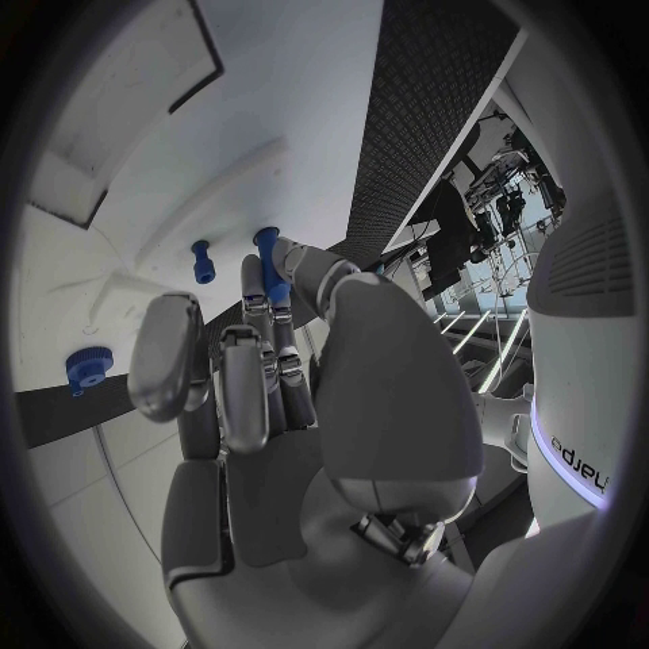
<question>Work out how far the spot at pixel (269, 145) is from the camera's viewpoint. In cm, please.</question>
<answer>7.1</answer>
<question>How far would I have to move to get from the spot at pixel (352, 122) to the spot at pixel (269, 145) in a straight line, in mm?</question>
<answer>50</answer>
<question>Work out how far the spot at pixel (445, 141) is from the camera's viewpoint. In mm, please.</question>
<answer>120</answer>
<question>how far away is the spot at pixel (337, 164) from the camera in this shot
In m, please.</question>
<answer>0.107</answer>
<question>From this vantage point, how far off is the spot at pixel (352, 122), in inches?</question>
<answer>3.2</answer>
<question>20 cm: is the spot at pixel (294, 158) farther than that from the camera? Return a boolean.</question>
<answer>false</answer>
